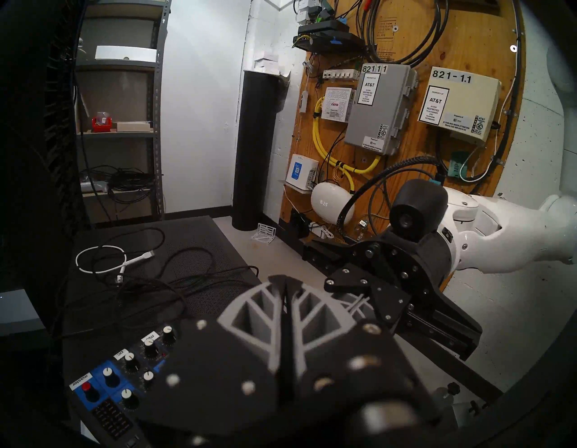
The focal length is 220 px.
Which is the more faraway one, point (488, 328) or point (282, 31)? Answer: point (282, 31)
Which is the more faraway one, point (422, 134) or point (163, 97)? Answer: point (163, 97)
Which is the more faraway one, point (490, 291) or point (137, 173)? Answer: point (137, 173)
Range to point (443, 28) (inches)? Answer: 26.5 in
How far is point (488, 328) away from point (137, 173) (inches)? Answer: 83.5 in
